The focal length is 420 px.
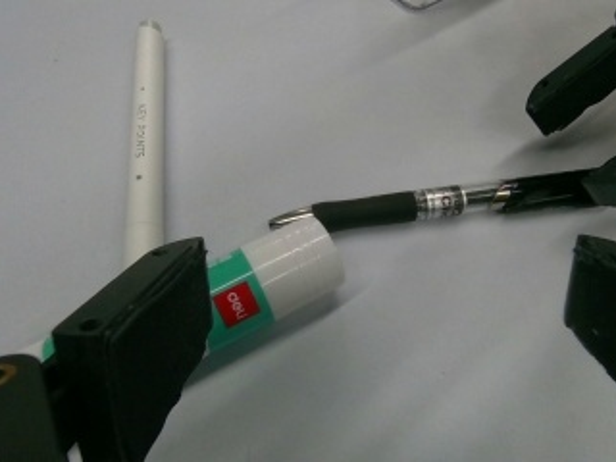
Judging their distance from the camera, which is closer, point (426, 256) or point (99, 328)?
point (99, 328)

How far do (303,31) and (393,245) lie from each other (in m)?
0.14

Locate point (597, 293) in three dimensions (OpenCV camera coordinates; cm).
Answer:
(5.3, 1.2, 7.2)

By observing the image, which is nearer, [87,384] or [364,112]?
[87,384]

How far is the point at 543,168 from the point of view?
174 millimetres

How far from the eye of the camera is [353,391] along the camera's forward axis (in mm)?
130

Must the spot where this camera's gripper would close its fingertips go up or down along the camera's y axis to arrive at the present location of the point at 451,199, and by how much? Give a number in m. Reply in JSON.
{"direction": "up", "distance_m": 0.020}

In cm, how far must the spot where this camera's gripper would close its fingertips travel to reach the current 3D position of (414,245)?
4.9

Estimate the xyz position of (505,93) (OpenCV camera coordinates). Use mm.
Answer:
(98, -68, 198)

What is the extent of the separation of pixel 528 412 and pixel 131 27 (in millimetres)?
250

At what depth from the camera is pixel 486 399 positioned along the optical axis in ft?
0.42

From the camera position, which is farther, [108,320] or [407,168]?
[407,168]

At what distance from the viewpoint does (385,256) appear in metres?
0.15

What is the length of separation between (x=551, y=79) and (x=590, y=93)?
0.64 inches

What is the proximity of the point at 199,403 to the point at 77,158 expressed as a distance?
114 mm

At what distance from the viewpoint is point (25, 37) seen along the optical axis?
0.22m

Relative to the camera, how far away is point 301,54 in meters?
0.21

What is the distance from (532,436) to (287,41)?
205 mm

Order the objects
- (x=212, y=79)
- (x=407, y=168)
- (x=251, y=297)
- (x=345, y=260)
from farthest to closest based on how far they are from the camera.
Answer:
(x=212, y=79), (x=407, y=168), (x=345, y=260), (x=251, y=297)

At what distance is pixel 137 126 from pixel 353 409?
0.14 metres

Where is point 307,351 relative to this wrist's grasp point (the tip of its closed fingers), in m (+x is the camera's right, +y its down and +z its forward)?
(-0.020, 0.032, 0.025)

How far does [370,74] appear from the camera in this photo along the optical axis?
0.674 feet

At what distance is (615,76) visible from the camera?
0.495 ft

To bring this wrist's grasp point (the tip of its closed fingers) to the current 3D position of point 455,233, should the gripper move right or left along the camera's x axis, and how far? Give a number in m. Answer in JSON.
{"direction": "right", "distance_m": 0.038}

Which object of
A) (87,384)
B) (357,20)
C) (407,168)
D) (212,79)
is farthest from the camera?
(357,20)

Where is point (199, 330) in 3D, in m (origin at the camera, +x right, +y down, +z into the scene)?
(-0.023, 0.021, 0.093)

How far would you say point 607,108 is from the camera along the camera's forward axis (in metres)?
0.19
